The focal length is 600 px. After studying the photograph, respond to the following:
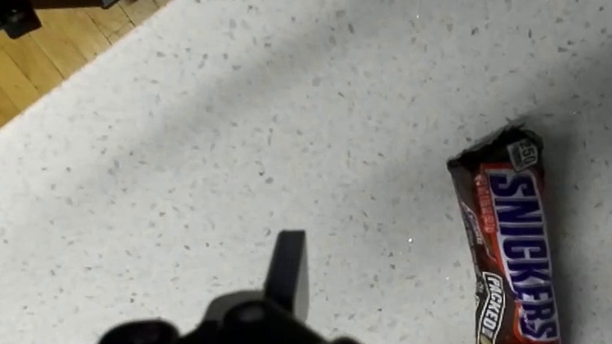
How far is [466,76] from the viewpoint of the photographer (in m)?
0.23

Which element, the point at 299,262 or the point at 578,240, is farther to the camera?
the point at 578,240

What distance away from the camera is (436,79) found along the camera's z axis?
9.10 inches

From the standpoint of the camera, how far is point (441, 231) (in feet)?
0.82

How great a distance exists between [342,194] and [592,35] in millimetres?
115

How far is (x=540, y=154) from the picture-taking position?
0.713 ft

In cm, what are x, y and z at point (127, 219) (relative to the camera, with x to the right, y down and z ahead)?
(-7.6, 2.1, 26.6)

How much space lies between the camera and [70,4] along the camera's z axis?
18.46 inches

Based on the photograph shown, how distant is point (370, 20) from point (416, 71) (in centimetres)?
2.6

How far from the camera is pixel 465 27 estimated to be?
0.22 metres

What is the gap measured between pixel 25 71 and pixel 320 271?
1.09 meters

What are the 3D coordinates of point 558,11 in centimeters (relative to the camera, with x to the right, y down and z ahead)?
(9.4, -6.0, 21.8)

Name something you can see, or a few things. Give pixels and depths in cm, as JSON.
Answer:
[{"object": "candy bar", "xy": [515, 257], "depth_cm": 22.0}]

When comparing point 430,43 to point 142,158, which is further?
point 142,158

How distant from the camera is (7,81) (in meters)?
1.20

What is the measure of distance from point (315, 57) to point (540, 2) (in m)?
0.09

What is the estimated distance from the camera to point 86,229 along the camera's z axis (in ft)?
0.89
